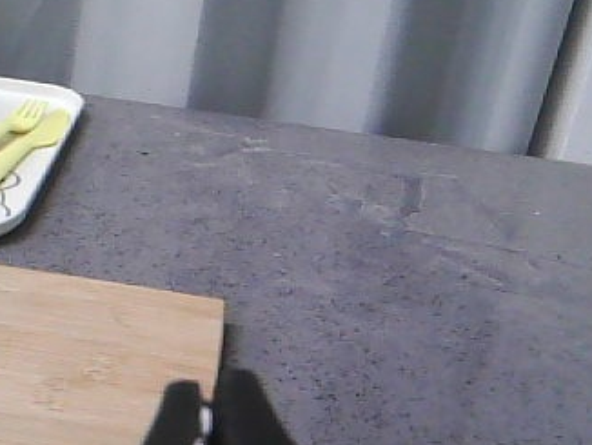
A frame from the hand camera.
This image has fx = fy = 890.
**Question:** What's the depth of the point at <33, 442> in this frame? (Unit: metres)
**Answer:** approx. 0.339 m

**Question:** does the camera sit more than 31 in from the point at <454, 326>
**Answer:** nope

